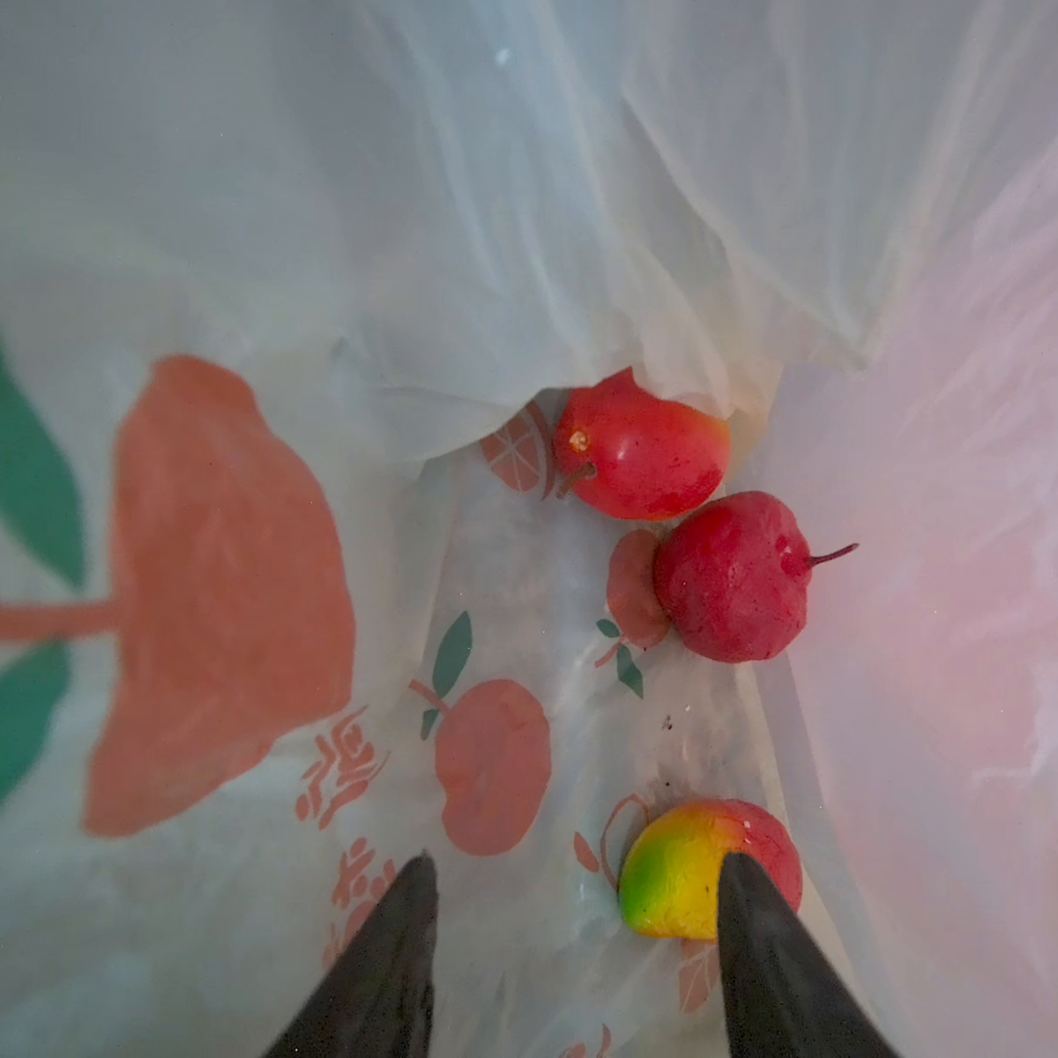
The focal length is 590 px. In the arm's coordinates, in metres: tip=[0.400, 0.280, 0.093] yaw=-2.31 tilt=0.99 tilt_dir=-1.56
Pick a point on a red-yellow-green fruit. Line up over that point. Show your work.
Red-yellow-green fruit: at (672, 871)
Where the gripper would land: (341, 790)
Error right in the picture ≈ 0.115 m
Error up in the picture ≈ -0.041 m
Picture right, in the arm's axes = (cos(yaw), sin(yaw)) = (cos(-2.31), sin(-2.31)) = (-0.674, -0.739)
Picture up, in the arm's axes = (-sin(yaw), cos(yaw)) = (0.739, -0.674)
Move = error right · picture right + error up · picture up = 0.115 · (-0.674, -0.739) + (-0.041) · (0.739, -0.674) = (-0.108, -0.057) m
Goal = tip + move = (0.400, 0.280) + (-0.108, -0.057) = (0.292, 0.223) m
Length of the move = √((-0.108)² + (-0.057)²) = 0.122 m
Lined up to begin with (within 0.02 m)? 0.122 ≥ 0.02, so no
